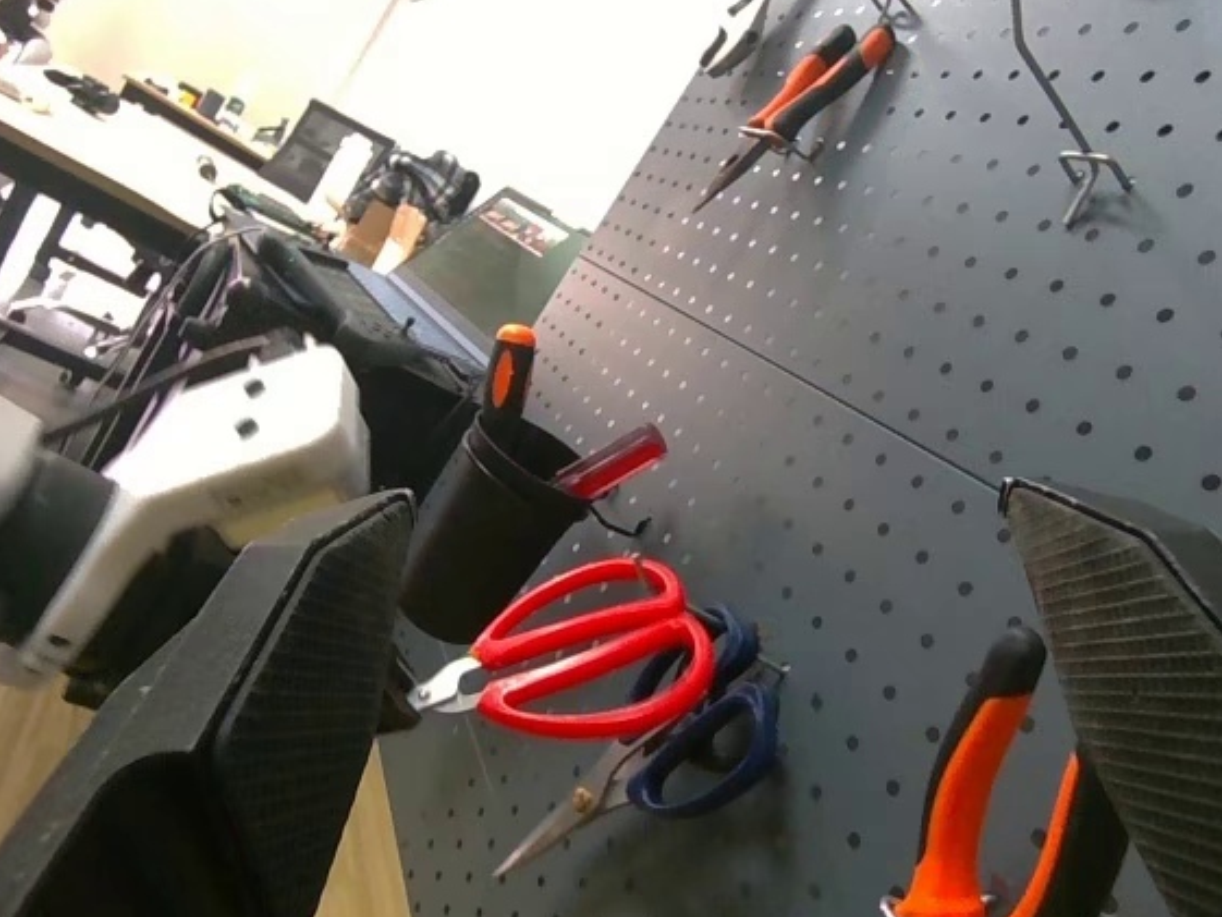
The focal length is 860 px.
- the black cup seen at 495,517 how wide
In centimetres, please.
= 7
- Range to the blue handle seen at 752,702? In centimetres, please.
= 33
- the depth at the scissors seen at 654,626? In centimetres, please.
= 30
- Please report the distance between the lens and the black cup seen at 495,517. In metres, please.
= 0.44
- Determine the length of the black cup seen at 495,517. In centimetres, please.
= 12
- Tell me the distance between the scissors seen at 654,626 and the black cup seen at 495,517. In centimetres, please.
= 16
